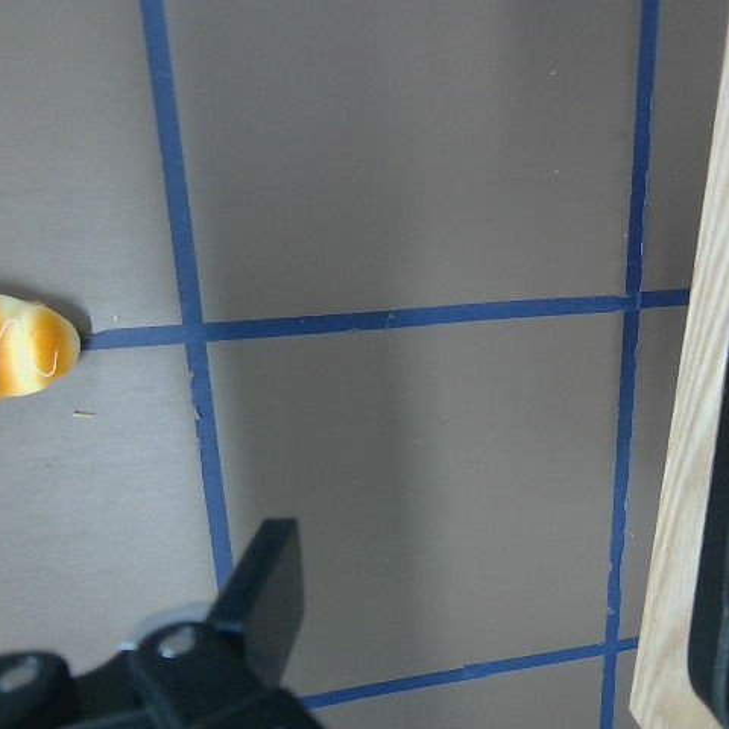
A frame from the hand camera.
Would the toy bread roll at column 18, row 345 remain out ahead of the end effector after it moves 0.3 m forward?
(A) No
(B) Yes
A

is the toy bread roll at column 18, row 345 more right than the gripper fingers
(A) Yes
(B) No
B

